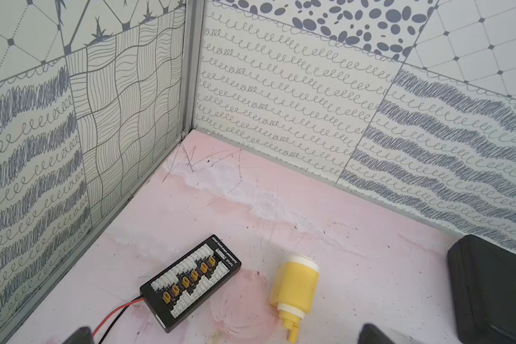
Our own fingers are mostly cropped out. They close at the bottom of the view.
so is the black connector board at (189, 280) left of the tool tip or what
yes
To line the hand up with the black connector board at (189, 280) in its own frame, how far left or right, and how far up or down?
left 2.1 inches, down 8.8 inches
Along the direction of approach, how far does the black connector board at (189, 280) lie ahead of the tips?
9.8 inches
